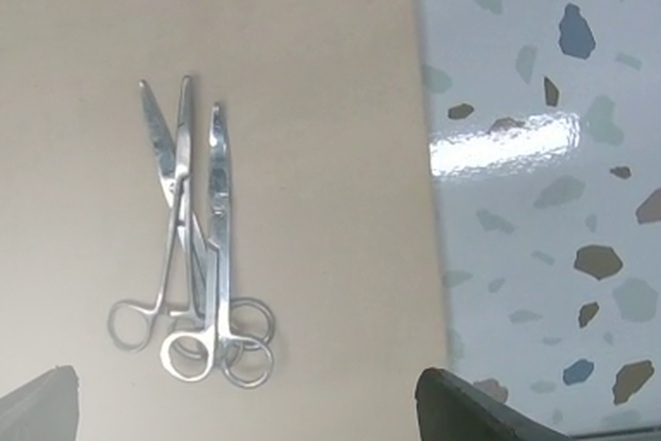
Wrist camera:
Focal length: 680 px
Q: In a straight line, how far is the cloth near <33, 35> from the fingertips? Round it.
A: 22 cm
